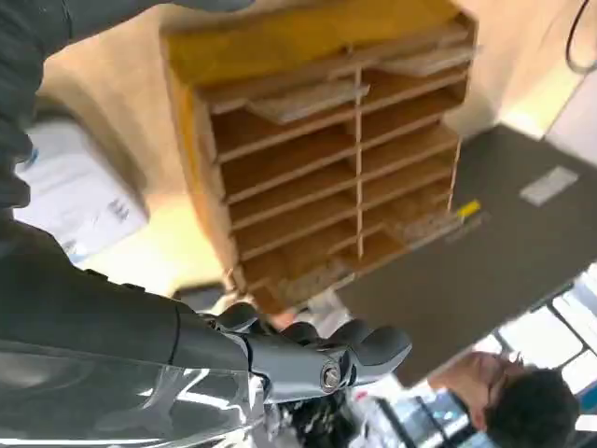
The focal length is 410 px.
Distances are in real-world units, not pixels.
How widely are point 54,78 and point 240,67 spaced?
11.1cm

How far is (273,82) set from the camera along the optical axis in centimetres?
23.0

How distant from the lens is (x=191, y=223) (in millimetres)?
418

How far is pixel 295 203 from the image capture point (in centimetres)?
28.2

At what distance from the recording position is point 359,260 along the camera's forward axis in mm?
318

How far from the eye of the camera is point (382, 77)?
280 mm

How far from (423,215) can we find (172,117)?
210 millimetres

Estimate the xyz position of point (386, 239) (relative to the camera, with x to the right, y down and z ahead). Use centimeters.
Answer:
(7.4, 1.3, 33.8)

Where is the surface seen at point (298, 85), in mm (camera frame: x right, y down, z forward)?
(0, -80, 232)

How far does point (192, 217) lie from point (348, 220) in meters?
0.172

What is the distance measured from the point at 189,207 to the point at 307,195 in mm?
160

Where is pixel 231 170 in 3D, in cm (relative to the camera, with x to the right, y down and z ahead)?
(-4.4, -3.6, 26.8)

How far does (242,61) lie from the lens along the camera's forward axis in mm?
237

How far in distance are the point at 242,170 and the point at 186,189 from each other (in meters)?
0.122

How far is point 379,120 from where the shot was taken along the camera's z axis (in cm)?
29.3

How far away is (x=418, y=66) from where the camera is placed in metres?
0.245

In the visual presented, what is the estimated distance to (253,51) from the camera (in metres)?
0.243
